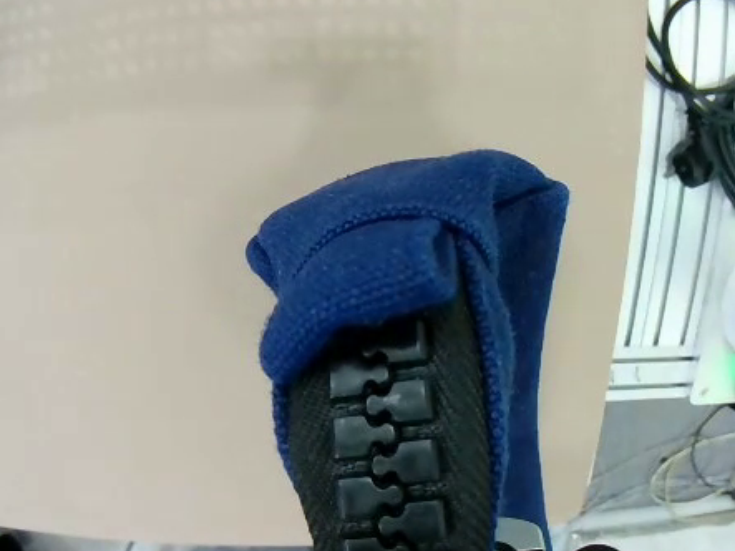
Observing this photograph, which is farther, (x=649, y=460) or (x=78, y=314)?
(x=649, y=460)

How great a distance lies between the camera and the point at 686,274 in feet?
1.66

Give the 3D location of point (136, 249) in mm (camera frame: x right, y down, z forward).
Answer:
(-140, -17, 349)

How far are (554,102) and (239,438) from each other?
0.29 m

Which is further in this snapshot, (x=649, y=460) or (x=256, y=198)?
(x=649, y=460)

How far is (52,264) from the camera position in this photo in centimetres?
35.1

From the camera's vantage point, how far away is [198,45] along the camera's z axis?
310 millimetres

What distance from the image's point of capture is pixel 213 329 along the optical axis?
368mm

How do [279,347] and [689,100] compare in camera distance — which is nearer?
[279,347]

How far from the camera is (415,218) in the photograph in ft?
0.27

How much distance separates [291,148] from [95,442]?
0.25 metres

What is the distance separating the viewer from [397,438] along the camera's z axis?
68 millimetres

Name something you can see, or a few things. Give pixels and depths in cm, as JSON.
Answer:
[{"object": "pouch", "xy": [413, 248], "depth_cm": 7.3}]

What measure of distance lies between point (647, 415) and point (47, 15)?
59.67 inches

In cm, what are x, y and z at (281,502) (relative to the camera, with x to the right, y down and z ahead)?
(-6.4, 16.3, 41.3)

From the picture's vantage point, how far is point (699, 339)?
20.73 inches

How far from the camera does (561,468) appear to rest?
0.41 metres

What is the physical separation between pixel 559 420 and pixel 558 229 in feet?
0.98
